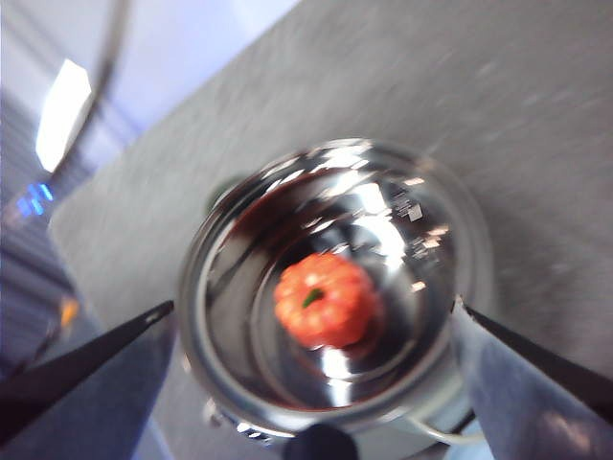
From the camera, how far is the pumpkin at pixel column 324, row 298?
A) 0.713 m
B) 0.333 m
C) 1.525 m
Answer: B
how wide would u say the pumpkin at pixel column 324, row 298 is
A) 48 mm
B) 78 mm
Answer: B
